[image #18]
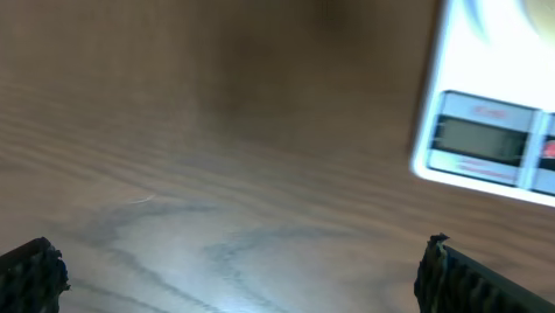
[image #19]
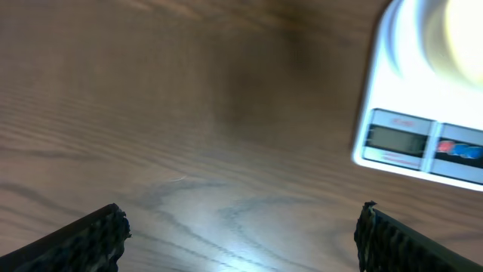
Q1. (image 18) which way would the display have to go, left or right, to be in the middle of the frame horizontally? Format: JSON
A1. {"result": "left"}

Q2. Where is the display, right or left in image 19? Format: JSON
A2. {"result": "right"}

